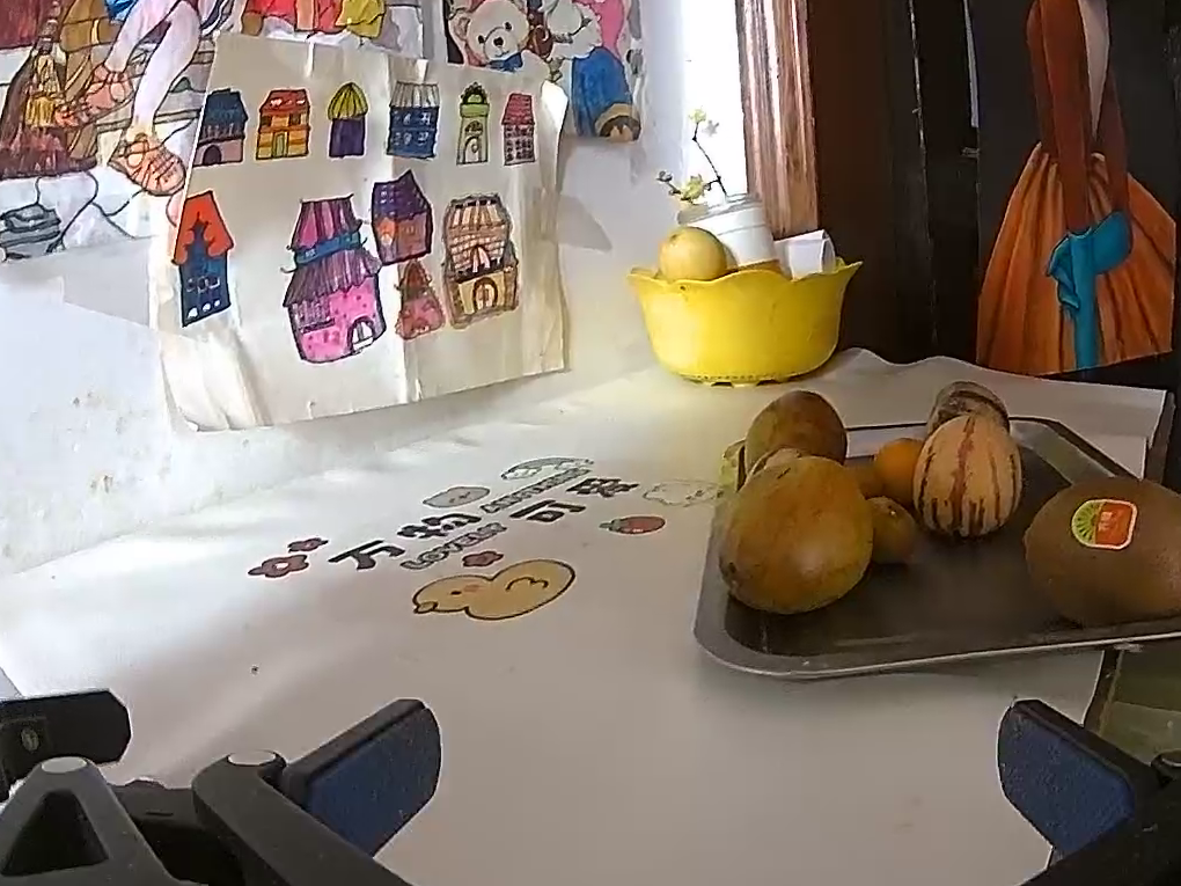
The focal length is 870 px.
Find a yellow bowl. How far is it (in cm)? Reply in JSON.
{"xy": [756, 326], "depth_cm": 70.8}
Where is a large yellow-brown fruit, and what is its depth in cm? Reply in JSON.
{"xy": [801, 529], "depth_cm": 29.5}
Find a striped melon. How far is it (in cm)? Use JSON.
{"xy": [969, 477], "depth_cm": 36.0}
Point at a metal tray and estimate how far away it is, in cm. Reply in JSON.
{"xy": [962, 602], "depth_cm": 31.1}
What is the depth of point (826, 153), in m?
0.841
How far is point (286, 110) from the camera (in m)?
0.475
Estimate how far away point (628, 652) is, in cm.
29.7
